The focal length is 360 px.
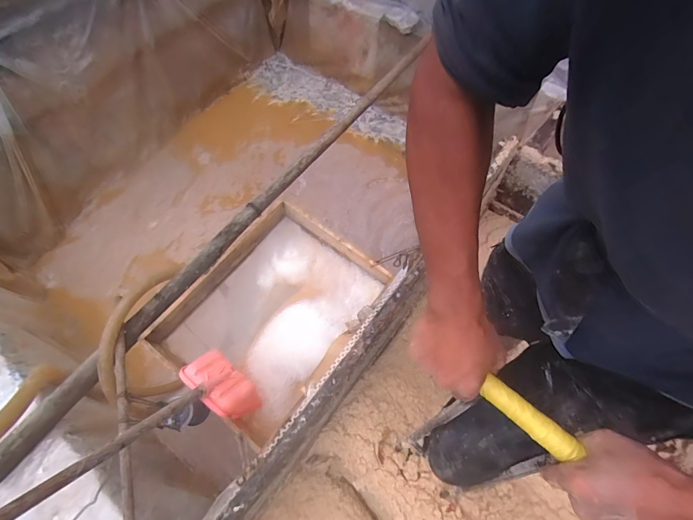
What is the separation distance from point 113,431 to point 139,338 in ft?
1.632

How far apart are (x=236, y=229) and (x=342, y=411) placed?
120.6 cm

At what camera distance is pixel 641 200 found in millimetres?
247

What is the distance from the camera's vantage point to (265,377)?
1.646 meters

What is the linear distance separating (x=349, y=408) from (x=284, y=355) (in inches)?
28.76

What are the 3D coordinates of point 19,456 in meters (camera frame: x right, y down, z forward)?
(-1.298, 0.778, 1.422)

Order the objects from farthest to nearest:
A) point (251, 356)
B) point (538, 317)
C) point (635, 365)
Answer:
1. point (251, 356)
2. point (538, 317)
3. point (635, 365)

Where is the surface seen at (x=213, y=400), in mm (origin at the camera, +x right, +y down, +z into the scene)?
(-475, 501, 1283)

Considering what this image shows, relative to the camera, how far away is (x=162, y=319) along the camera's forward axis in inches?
63.26

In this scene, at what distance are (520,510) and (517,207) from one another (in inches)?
38.22

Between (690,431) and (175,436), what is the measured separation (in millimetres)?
2330

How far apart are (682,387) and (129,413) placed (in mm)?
1690

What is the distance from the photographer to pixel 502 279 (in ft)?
2.151

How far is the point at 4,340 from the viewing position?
1.841 meters

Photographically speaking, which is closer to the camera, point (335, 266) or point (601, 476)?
point (601, 476)

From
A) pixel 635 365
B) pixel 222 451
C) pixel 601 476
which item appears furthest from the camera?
pixel 222 451

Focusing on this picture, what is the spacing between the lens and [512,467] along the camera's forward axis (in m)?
0.495

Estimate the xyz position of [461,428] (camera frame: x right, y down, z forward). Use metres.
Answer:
(0.177, 0.258, 0.551)

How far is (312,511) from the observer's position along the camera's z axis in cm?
106.5

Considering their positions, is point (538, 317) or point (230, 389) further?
point (230, 389)

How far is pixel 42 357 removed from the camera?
2.018m

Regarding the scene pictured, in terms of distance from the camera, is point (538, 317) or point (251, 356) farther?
point (251, 356)

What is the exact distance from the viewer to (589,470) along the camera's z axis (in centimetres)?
33.7
